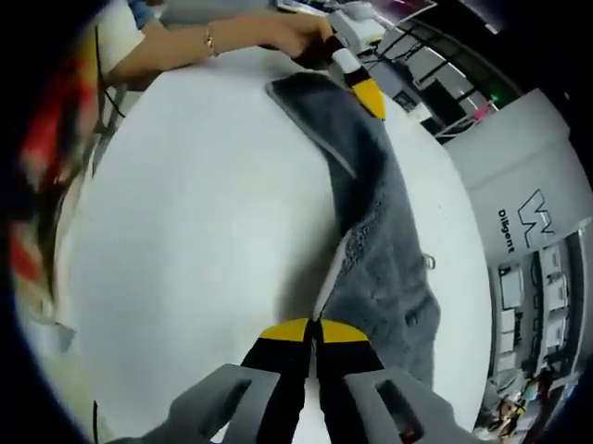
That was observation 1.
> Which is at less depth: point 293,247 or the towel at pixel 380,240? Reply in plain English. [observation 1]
That's point 293,247.
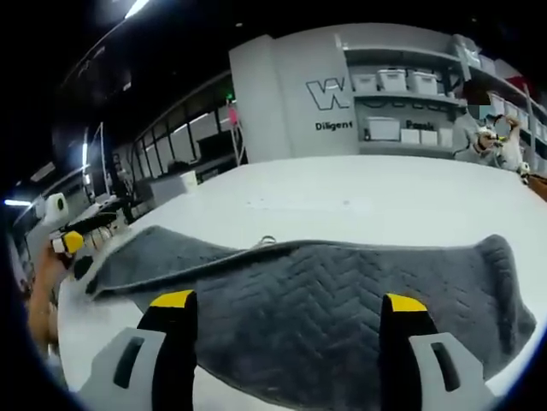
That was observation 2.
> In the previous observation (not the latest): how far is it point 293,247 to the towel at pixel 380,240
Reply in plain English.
approx 10.8 cm
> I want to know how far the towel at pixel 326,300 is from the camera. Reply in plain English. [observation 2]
About 15.0 cm.
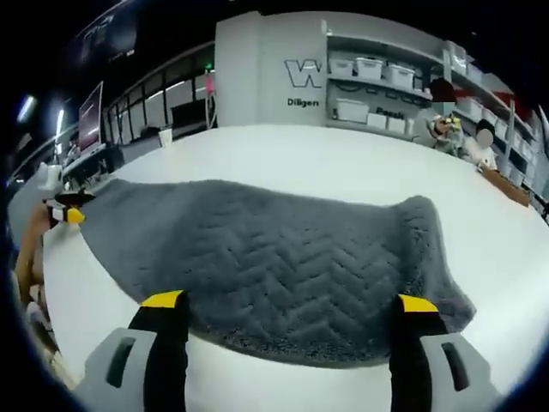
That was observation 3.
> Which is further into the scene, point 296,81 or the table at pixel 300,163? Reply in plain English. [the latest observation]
I think point 296,81.
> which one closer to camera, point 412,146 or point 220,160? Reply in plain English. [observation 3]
point 220,160
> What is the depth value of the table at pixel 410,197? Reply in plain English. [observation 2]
I'd estimate 32.8 cm.
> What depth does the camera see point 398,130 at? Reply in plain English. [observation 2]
The depth is 159.3 cm.
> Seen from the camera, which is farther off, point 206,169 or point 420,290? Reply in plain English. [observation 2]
Point 206,169, by depth.
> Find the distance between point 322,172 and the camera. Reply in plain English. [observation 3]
Close to 33.3 cm.
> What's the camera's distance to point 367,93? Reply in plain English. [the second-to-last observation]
Roughly 139.6 cm.
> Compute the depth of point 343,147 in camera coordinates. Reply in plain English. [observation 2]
The camera is 230.1 cm from point 343,147.
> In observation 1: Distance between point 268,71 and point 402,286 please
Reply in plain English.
About 39.1 cm.
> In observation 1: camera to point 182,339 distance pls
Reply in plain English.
I'd say 10.0 cm.
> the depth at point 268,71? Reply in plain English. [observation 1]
24.9 cm, roughly.
